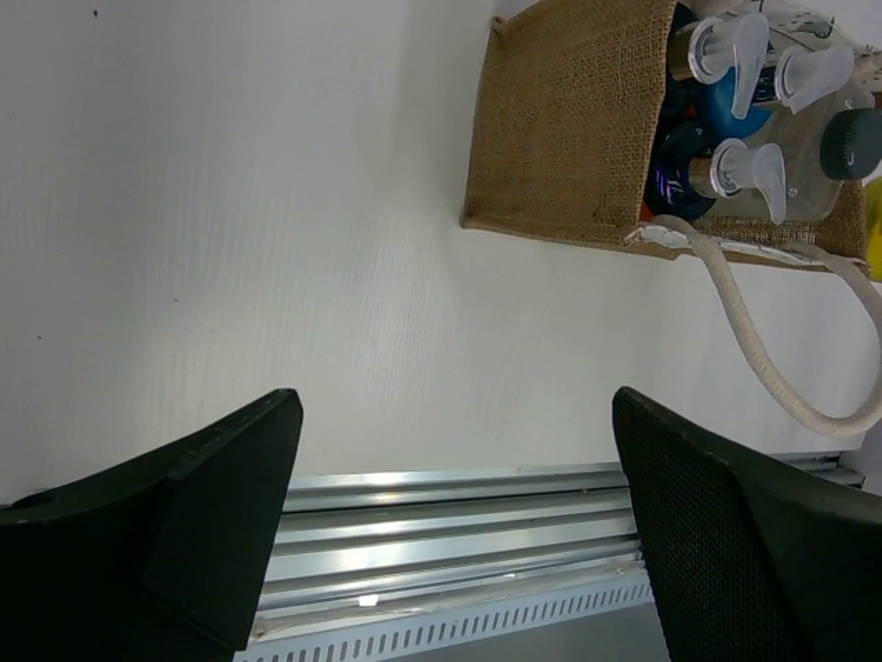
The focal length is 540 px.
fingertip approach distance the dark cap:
6.8 inches.
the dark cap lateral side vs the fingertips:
Right.
